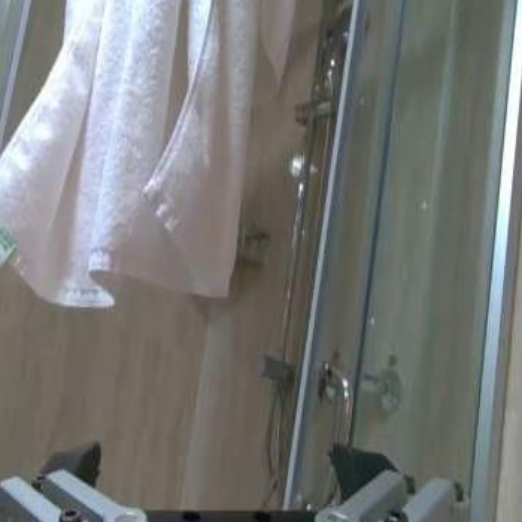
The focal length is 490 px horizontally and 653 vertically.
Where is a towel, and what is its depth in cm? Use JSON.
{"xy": [115, 184], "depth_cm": 50.0}
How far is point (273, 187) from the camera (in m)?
1.395
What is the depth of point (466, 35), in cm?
101.0
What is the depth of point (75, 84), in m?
0.569
